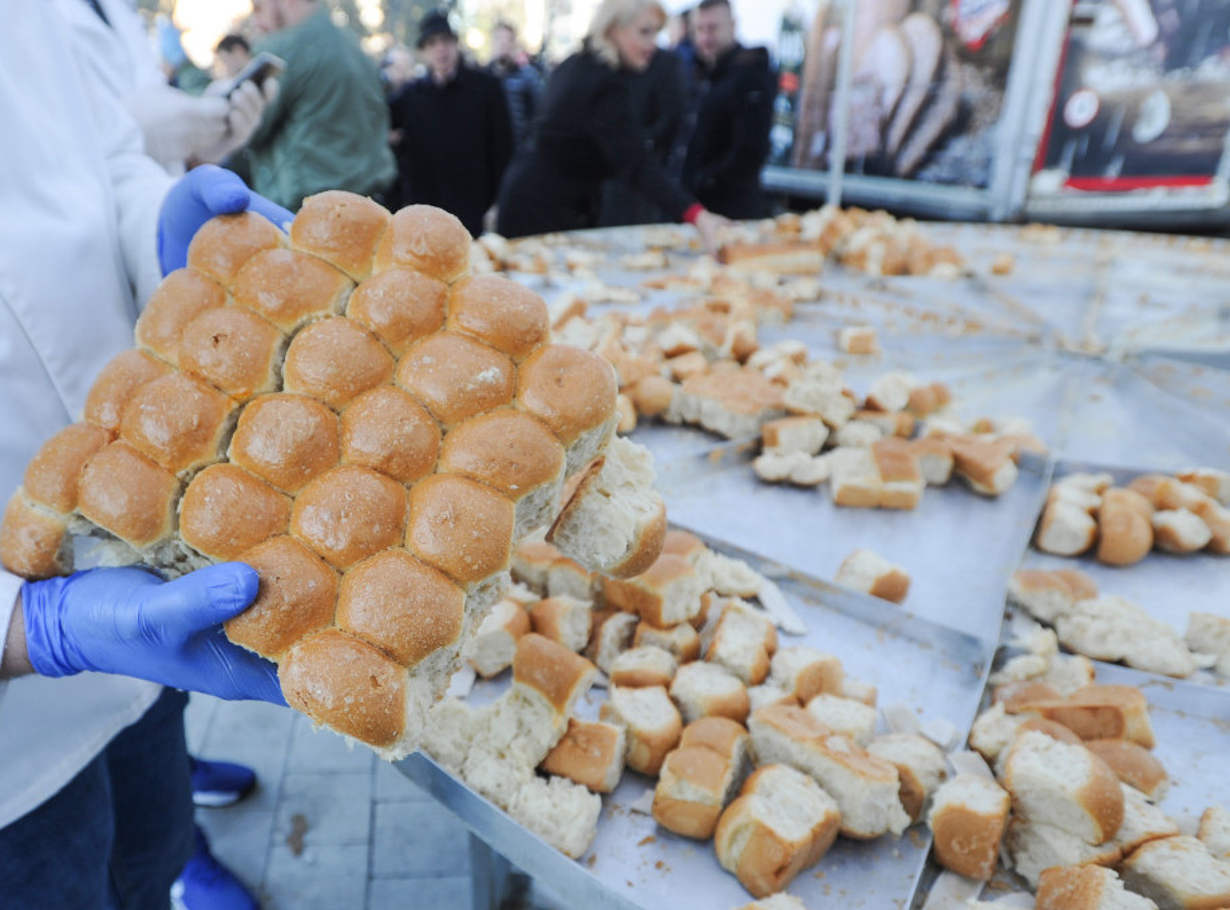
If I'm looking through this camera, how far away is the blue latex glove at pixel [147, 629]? 0.522 m
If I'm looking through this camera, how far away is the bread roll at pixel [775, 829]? 0.588 m
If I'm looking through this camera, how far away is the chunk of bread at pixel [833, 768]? 0.624 m
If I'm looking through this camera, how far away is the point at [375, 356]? 0.557 m
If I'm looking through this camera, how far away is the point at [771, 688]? 0.720 m
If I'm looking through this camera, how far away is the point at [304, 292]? 0.570 m
